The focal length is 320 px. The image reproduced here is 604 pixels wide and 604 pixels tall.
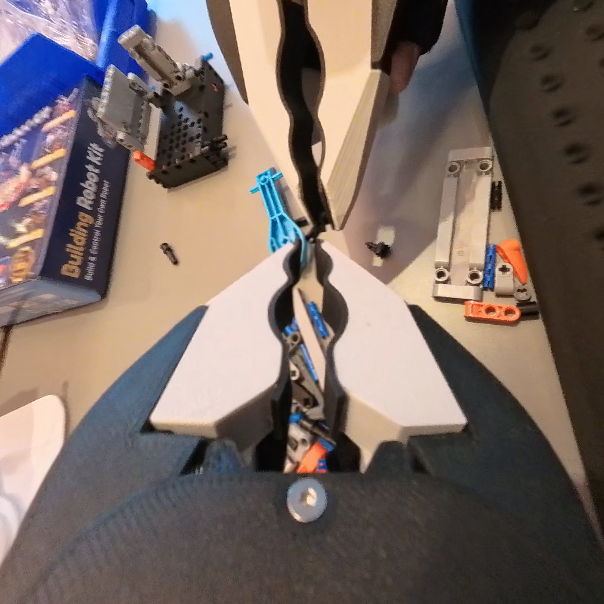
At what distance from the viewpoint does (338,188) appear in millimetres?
132

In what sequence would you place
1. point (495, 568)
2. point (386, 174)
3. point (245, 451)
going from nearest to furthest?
point (495, 568) → point (245, 451) → point (386, 174)

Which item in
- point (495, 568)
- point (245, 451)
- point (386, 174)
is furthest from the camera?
point (386, 174)

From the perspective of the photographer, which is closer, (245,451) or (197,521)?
(197,521)

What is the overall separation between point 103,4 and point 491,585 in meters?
0.624

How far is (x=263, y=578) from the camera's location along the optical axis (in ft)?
0.147

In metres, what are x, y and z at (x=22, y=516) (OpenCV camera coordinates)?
(-0.231, 0.175, 0.288)

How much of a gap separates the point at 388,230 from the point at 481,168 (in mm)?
61

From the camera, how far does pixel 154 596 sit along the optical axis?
0.044m

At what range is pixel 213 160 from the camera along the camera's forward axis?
266 millimetres

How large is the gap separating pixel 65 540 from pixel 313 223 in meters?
0.128

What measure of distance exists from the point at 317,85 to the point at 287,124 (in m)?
0.038

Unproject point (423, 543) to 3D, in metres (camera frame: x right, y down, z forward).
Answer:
(0.017, 0.033, 0.047)

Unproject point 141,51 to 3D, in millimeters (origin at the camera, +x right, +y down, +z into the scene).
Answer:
(-134, -210, 253)

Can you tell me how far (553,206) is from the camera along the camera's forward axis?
14.2cm

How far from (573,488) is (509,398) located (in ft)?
0.057

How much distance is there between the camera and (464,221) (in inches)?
6.84

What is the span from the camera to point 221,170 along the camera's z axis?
27.7cm

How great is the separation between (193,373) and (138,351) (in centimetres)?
22.8

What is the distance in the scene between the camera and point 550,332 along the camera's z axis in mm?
143

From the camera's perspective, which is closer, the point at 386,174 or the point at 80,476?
the point at 80,476

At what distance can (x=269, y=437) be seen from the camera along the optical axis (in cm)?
19.7
